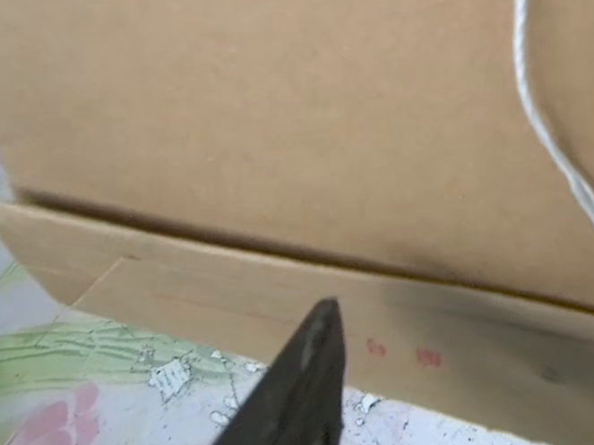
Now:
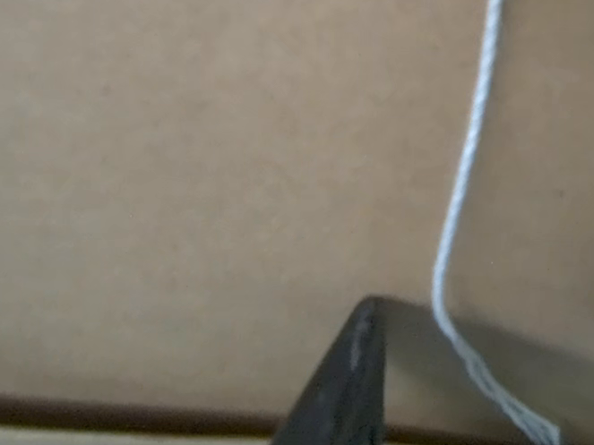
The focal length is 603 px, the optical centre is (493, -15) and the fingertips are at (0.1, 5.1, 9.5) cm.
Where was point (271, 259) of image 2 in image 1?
[395, 67]
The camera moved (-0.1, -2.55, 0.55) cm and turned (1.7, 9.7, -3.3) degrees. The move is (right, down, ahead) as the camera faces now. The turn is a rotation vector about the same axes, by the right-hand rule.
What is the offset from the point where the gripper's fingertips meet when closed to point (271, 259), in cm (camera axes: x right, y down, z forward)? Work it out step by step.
Match in image 1: (395, 67)
Lens distortion: small
With the camera's turn undone = (395, 67) rotated by (-1.7, -9.7, 3.3) degrees = (280, 80)
Disparity in y = 80 - 259 = -179 px
Pixels from centre = 80 - (-15) = 95 px
Depth = (focal length · move down - pixels from centre · move ahead) / disparity = (603 · (-2.55) - 95 · 0.55) / (-179) = (-1537.65 - 52.25) / (-179) = -1589.9 / (-179) = 8.9 cm
Right of the camera ≈ -3.3 cm
Down from the camera ≈ 3.8 cm
Offset = (right, down, depth) - fingertips = (-3.3, 3.8, 8.9) - (0.1, 5.1, 9.5) = (-3.4, -1.3, -0.6) cm
Would the fingertips close on that exact spot? maybe
